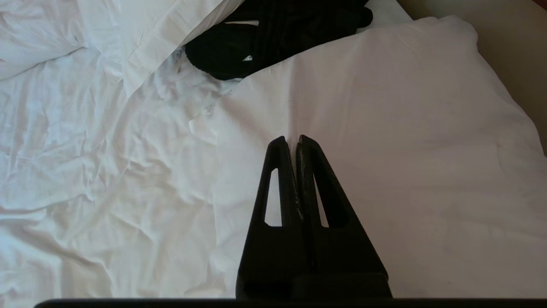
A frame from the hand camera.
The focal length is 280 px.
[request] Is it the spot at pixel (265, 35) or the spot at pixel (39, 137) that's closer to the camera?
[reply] The spot at pixel (265, 35).
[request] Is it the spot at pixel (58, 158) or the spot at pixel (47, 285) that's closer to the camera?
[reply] The spot at pixel (47, 285).
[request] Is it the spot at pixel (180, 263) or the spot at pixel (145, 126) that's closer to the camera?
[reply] The spot at pixel (180, 263).
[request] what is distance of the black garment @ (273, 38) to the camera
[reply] Approximately 20.1 inches.
